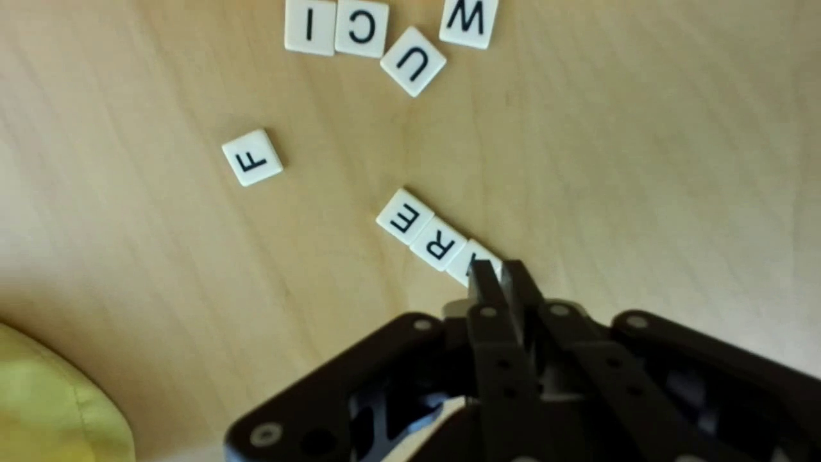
The tile located at (x=249, y=151) has a width of 0.019 m.
Edge to edge, the block located at (x=412, y=63) spans 0.019 m.
Relative to the camera, the block located at (x=412, y=63) sits at a depth of 0.177 m.
